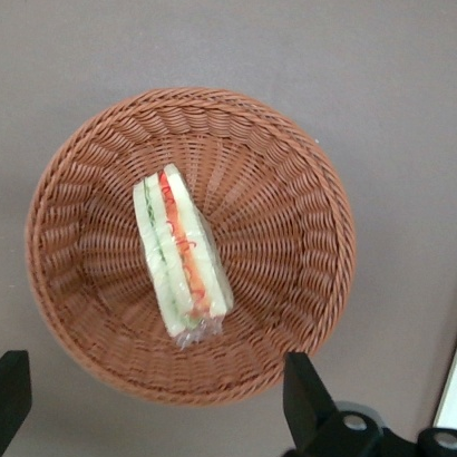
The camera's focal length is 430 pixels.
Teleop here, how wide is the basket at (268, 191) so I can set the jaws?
About 11.4 in.
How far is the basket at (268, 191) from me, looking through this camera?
Depth: 16.2 in.
